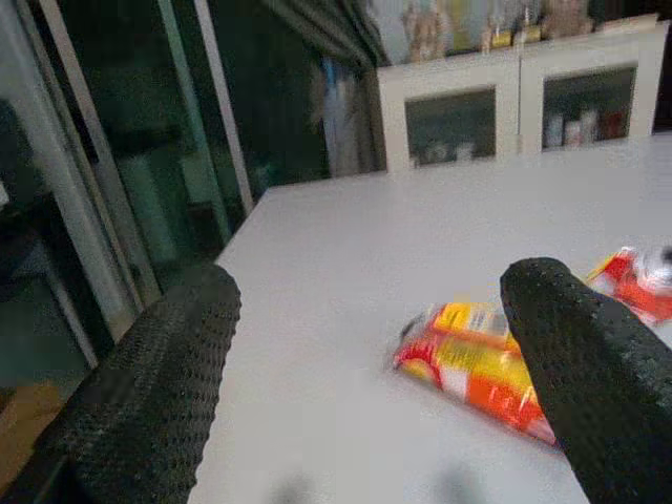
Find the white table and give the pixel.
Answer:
(336,273)

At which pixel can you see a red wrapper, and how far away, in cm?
[630, 281], 32.4 cm

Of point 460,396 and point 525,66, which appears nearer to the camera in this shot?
point 460,396

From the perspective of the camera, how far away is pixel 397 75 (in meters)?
1.03

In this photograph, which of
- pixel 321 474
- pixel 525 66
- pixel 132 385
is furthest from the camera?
pixel 525 66

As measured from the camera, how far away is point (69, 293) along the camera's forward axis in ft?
4.30

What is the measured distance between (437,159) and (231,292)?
43.30 inches

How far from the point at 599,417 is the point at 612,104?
4.193 ft

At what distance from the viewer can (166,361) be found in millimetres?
67

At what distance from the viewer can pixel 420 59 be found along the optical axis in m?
1.24

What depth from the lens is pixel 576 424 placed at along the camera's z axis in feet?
0.24

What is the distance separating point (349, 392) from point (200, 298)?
21.7 centimetres

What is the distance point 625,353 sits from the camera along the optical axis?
63 millimetres

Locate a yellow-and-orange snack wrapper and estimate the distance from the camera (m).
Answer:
[478,362], 0.263 m

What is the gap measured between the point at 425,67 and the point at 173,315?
1.08 metres

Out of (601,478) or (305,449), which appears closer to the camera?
(601,478)

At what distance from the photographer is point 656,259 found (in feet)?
1.10

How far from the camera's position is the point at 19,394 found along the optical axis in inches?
38.15

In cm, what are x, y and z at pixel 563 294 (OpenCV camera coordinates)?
(4.3, 0.8, 7.9)

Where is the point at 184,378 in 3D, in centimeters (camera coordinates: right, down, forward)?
(-2.5, 2.1, 7.2)
